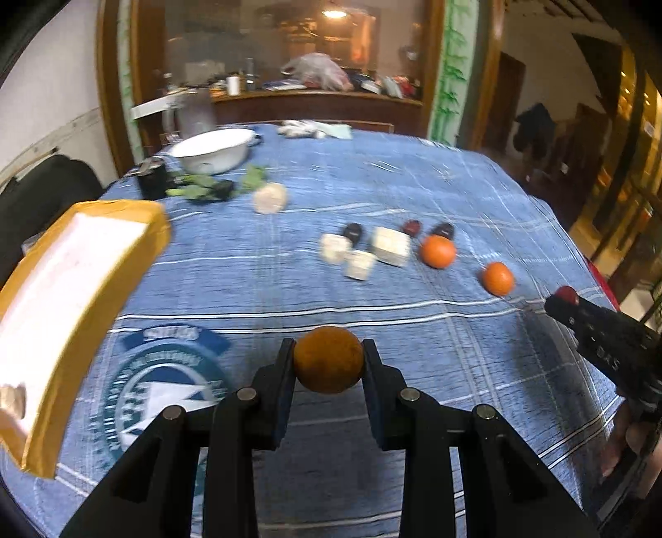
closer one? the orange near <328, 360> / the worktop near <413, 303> the orange
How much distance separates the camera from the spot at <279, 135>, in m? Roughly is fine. about 0.52 meters
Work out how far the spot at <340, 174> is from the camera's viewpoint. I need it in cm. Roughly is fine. about 38 centimeters
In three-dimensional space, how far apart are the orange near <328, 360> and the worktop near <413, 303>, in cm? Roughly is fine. about 14 centimeters
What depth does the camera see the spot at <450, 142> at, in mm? about 981 millimeters
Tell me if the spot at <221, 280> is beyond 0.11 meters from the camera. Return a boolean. true
